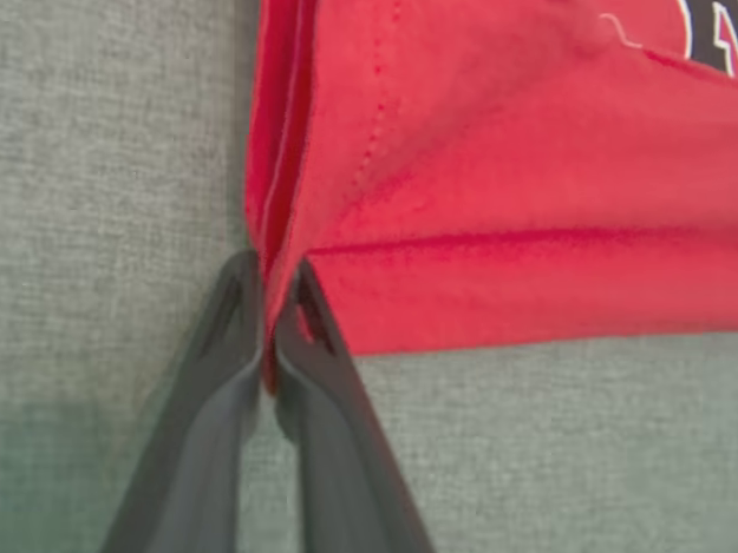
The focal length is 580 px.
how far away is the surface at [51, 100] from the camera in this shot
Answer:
Approx. 8.5 cm
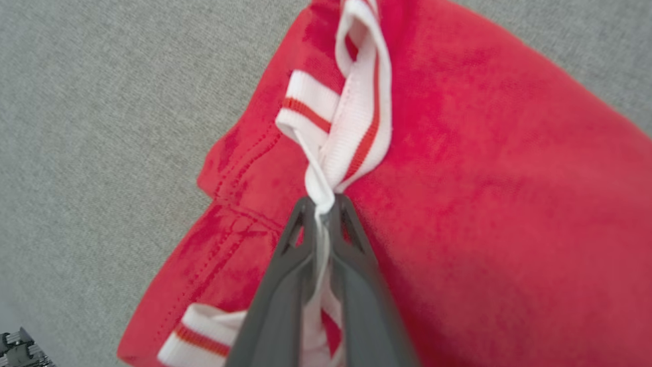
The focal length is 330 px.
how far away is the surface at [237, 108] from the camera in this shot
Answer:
Approx. 14.5 cm
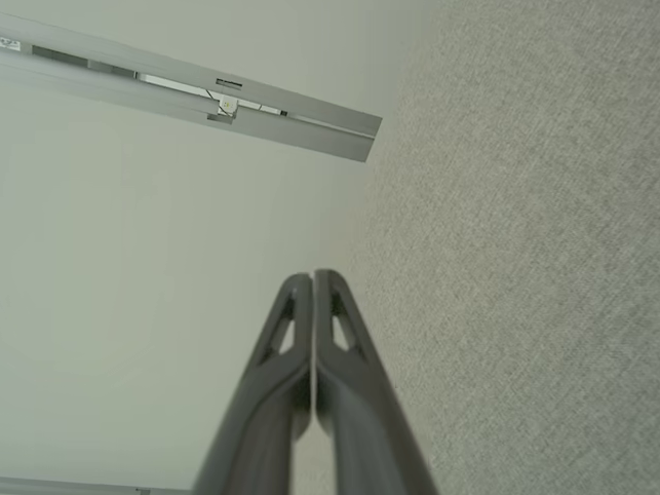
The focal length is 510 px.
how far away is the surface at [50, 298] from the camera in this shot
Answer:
Approx. 85.6 cm
